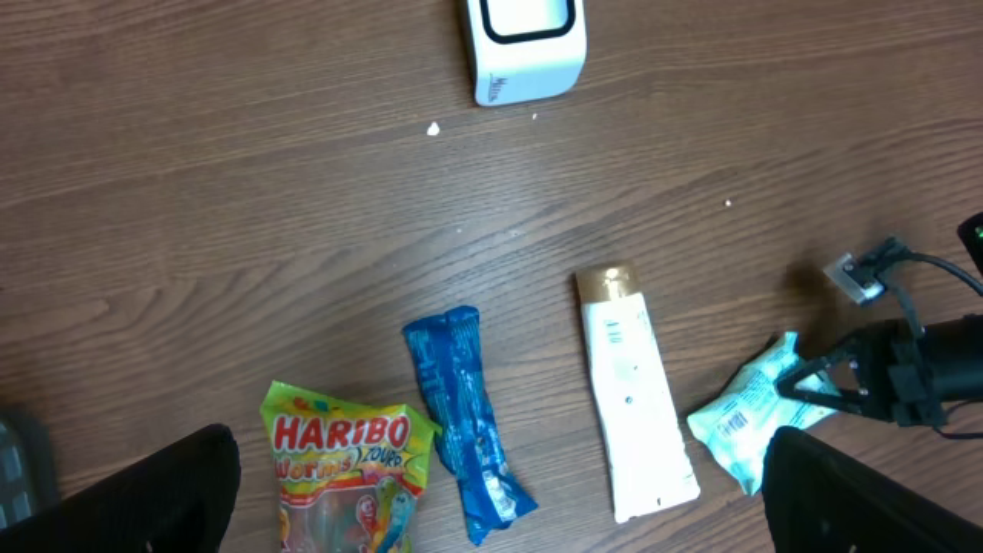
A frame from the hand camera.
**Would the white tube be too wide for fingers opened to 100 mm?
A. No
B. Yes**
A. No

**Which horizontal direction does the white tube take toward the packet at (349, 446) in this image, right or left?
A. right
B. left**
B. left

